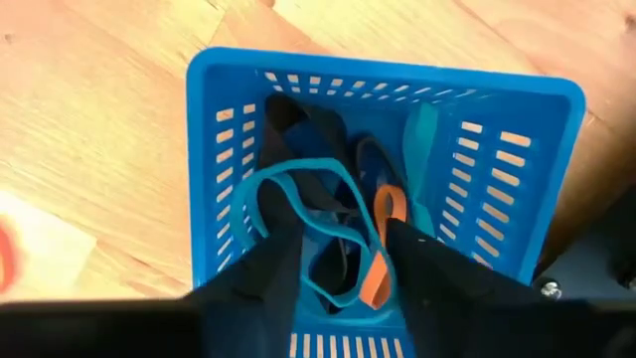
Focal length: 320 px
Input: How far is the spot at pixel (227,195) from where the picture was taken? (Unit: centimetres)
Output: Somewhere near 11.8 cm.
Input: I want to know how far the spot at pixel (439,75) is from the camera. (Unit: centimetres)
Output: That's 9.0 cm.
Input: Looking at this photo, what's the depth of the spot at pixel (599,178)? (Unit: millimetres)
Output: Depth: 159 mm.
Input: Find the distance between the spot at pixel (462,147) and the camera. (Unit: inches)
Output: I'd say 5.6 in.
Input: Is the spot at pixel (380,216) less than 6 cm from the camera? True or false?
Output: False
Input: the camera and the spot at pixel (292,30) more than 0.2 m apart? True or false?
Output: False
